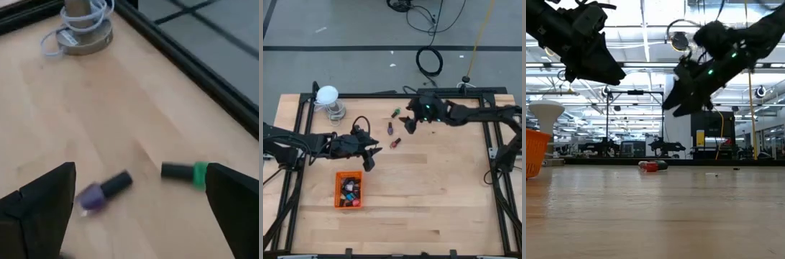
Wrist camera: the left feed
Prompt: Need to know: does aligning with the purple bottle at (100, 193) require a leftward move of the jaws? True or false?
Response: true

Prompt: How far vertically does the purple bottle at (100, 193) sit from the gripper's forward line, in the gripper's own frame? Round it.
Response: 8 cm down

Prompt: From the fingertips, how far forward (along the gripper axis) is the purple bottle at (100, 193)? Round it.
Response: around 9 cm

